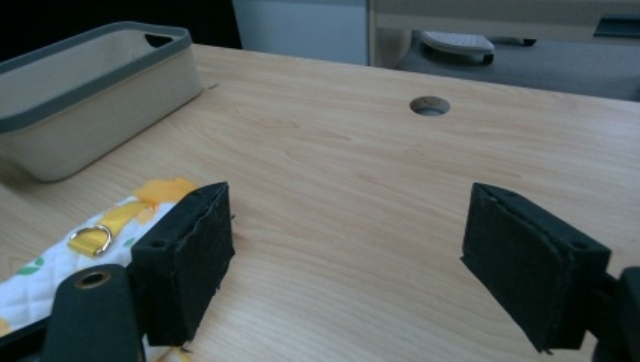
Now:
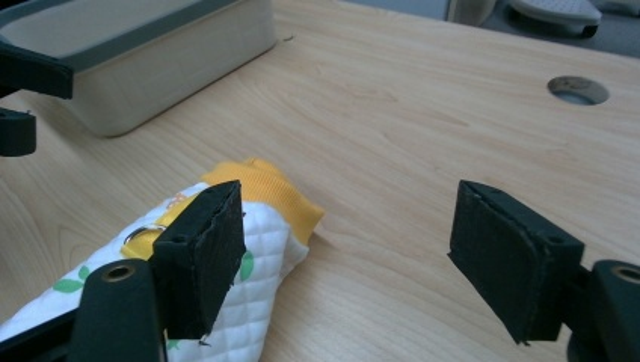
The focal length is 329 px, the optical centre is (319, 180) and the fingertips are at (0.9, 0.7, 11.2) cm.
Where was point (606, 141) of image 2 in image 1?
[445, 139]
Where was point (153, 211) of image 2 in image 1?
[92, 218]
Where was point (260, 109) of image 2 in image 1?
[188, 145]
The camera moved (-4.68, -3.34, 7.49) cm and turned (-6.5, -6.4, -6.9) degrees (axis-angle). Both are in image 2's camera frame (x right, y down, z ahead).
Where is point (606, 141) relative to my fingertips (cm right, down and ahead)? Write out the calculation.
In image 1: (445, 139)
Lens distortion: small
Corrected for the turn = (445, 139) rotated by (6.5, 6.4, 6.9) degrees = (499, 116)
Disparity in x = 499 - 606 = -107 px
Pixels from centre = 499 - 319 = 180 px
Depth = (focal length * move right - pixels from centre * move ahead) / disparity = (329 * (-4.68) - 180 * 7.49) / (-107) = (-1539.72 - 1348.2) / (-107) = -2887.92 / (-107) = 27.0 cm
Right of the camera ~ 23.8 cm
Down from the camera ~ -3.3 cm
From the fingertips = (right, down, depth) - fingertips = (23.8, -3.3, 27.0) - (0.9, 0.7, 11.2) = (22.9, -4.0, 15.8) cm
Between the fingers? no
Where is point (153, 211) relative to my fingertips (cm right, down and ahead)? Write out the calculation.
In image 1: (92, 218)
Lens distortion: small
Corrected for the turn = (92, 218) rotated by (6.5, 6.4, 6.9) degrees = (142, 156)
Disparity in y = 156 - 211 = -55 px
Pixels from centre = 156 - 180 = -24 px
Depth = (focal length * move down - pixels from centre * move ahead) / disparity = (329 * (-3.34) - (-24) * 7.49) / (-55) = (-1098.86 - (-179.76)) / (-55) = -919.1 / (-55) = 16.7 cm
Right of the camera = (x - centre x) * depth / focal length = (153 - 319) * 16.7 / 329 = -8.4 cm
Down from the camera = (y - centre y) * depth / focal length = (211 - 180) * 16.7 / 329 = 1.6 cm
From the fingertips = (right, down, depth) - fingertips = (-8.4, 1.6, 16.7) - (0.9, 0.7, 11.2) = (-9.3, 0.9, 5.5) cm
Between the fingers? no
